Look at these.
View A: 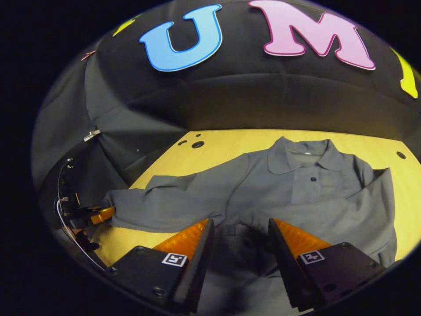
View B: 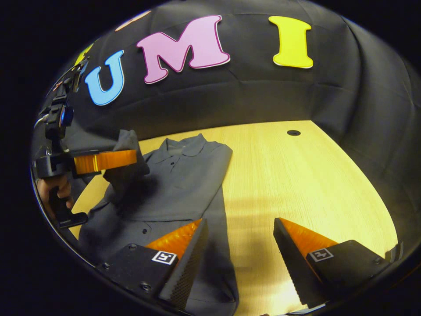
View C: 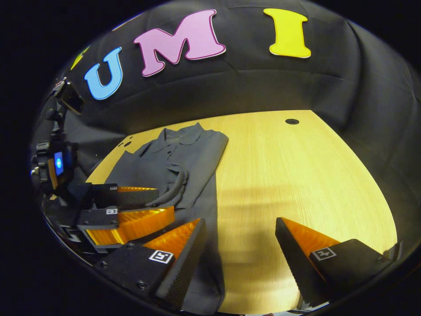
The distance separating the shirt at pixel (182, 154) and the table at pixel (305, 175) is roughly 37.0 centimetres.
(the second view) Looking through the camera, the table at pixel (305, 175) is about 28.4 centimetres away.
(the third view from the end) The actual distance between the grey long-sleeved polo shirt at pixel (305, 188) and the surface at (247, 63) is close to 42.6 centimetres.
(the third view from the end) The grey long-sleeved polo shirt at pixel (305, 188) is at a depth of 25.8 centimetres.
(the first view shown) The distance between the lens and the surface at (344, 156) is 27.6 centimetres.
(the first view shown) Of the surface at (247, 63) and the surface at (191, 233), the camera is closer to the surface at (191, 233).
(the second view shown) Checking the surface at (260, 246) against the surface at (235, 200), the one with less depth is the surface at (260, 246).
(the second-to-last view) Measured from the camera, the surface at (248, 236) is 20.6 centimetres away.
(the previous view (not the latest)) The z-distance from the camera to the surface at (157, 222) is 28.2 centimetres.
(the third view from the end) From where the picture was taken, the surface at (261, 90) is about 38.8 centimetres away.
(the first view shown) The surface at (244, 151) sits 44.8 centimetres from the camera.
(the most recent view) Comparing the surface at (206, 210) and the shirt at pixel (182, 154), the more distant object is the shirt at pixel (182, 154).
